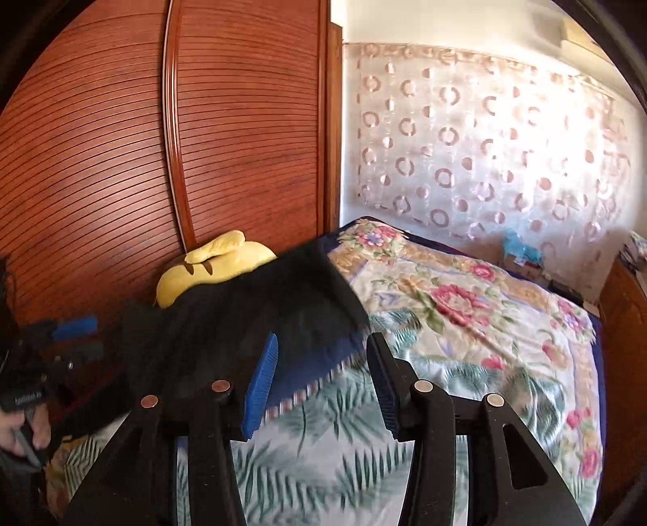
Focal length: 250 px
1. is the spot at 503,103 behind the floral quilt at 465,304 depth-wise
Return a boolean.
True
2. The spot at 489,179 — depth in m?
1.37m.
3. Of the spot at 415,240 and the spot at 398,146, which lies nearer to the camera?
The spot at 415,240.
4. Who is nearer to the camera, the spot at 368,142 or the spot at 362,231?
The spot at 362,231.
5. So how far is the spot at 362,231 from the floral quilt at 465,304 in m?
0.65m.
6. what is distance of the spot at 451,349 to the camera
(in m)
0.70m.
7. How far does the spot at 489,179 sit from the spot at 398,146 in m?
0.73m.
8. How far is the spot at 451,349 from the spot at 415,240 in m?
0.72m.
